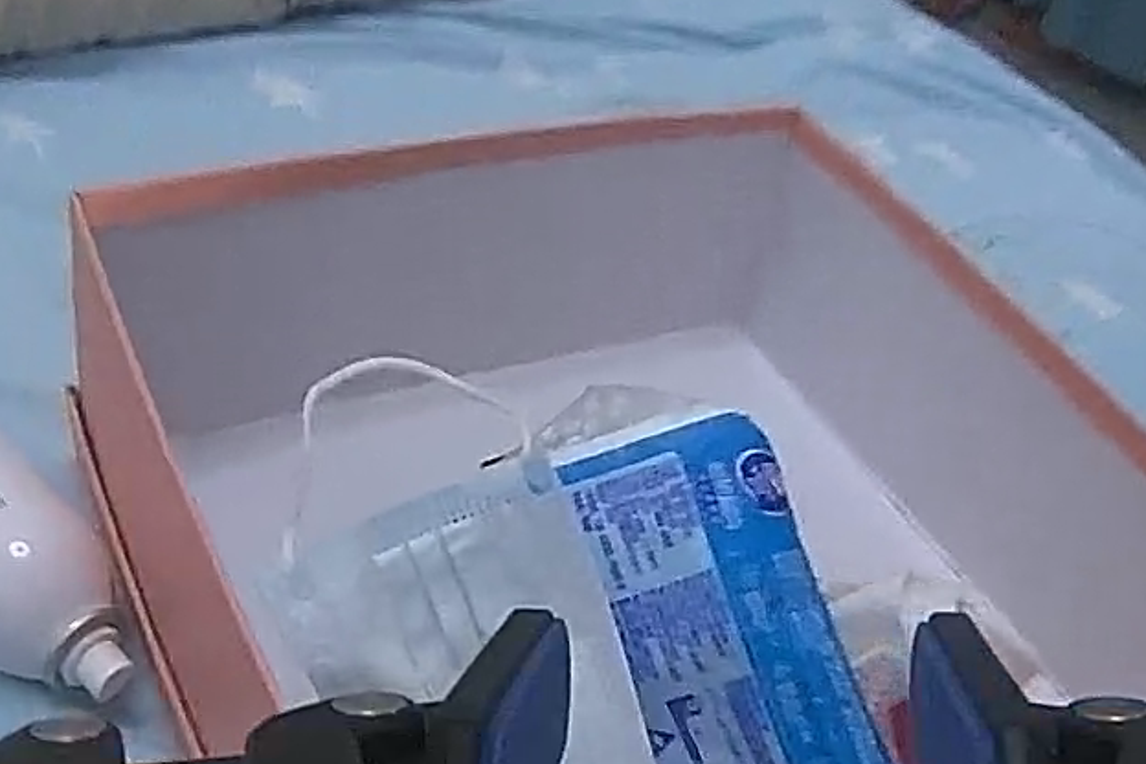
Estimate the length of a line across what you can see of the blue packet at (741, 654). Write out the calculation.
Real size ≈ 5.8 cm
Endpoints: (636, 689), (833, 625)
Size in pixels = √((833 - 636)² + (689 - 625)²) = 207 px
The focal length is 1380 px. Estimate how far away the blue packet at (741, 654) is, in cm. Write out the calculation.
Distance = focal length × real size / size in pixels = 1380 × 5.8 / 207 = 38.7 cm
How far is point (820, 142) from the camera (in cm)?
57.6
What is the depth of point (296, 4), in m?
0.711
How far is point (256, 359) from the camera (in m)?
0.493
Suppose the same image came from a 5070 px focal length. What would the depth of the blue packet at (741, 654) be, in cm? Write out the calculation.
Distance = focal length × real size / size in pixels = 5070 × 5.8 / 207 = 142.1 cm
